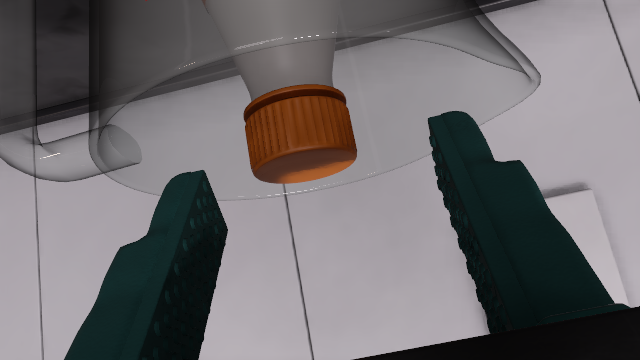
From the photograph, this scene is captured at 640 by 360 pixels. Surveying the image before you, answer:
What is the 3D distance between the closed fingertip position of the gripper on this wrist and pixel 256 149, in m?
0.03

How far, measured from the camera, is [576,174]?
1.202ft

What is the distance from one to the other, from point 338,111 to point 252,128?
0.03 meters

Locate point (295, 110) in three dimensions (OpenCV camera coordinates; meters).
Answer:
(-0.007, -0.019, 0.164)

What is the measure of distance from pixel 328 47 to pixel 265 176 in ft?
0.14

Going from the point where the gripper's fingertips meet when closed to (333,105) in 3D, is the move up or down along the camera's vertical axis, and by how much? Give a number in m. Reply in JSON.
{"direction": "up", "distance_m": 0.020}

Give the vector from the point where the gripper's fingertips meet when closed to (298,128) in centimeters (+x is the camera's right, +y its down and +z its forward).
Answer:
(-0.7, -1.3, 1.0)

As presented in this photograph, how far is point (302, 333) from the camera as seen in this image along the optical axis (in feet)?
1.22

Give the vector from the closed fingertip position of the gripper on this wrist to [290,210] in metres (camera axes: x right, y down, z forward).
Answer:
(-0.020, 0.021, 0.240)

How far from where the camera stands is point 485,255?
3.75 inches

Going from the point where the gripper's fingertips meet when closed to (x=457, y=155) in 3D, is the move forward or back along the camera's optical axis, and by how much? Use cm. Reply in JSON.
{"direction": "back", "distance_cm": 2.8}

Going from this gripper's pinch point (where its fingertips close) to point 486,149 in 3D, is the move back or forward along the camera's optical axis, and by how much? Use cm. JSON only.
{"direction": "back", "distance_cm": 2.8}

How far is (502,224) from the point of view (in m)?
0.10

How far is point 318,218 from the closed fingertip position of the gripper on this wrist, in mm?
237

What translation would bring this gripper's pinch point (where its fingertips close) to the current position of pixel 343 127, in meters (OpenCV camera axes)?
(0.006, -0.014, 0.016)

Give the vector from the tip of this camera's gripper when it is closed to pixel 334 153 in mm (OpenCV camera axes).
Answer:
(3, -7, 15)

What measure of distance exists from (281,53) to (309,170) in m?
0.04

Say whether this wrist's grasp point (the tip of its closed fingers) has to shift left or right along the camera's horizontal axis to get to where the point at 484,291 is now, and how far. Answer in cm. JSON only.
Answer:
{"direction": "right", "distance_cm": 2.7}

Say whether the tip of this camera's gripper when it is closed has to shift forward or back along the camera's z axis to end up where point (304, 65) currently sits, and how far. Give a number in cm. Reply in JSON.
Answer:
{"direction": "forward", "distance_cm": 2.1}

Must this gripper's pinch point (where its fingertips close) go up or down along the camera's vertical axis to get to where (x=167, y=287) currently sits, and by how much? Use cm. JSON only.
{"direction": "down", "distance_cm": 2.2}
